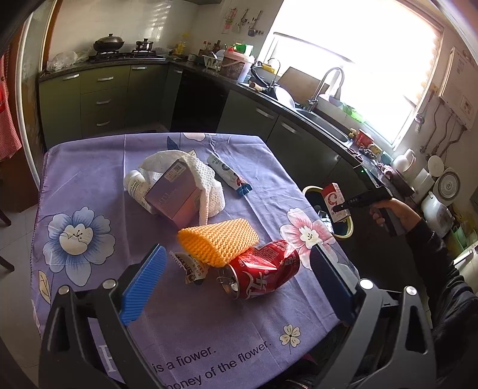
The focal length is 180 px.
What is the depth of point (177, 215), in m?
0.234
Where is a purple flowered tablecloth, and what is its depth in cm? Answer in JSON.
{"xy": [90, 185], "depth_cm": 27.9}
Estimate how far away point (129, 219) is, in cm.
27.1
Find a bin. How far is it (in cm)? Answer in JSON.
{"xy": [348, 232], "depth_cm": 54.9}
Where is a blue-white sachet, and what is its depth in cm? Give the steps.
Pixel: (228, 175)
Edges: (207, 157), (248, 192)
Size in the image = √((248 - 207)² + (192 - 157)²) = 54 px
Real size ≈ 12.7 cm
Distance = focal length × real size / size in the image = 180 × 12.7 / 54 = 42.3 cm
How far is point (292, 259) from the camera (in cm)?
24.9
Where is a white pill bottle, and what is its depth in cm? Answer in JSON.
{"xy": [136, 187], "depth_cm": 27.4}
